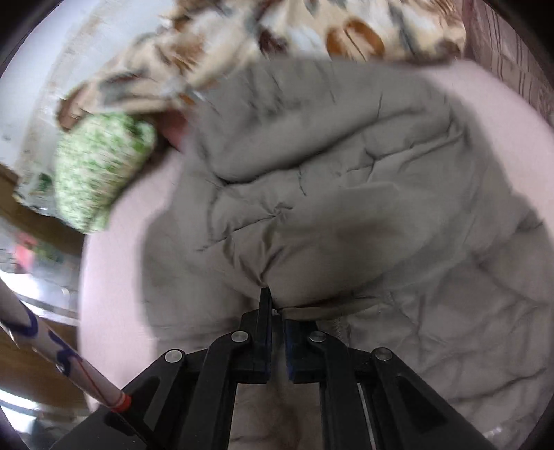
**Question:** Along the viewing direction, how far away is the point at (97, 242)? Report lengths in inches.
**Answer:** 19

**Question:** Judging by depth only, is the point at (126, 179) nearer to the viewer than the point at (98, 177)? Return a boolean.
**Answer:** False

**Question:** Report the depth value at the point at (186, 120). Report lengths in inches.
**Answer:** 15

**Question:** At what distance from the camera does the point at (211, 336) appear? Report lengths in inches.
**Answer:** 6

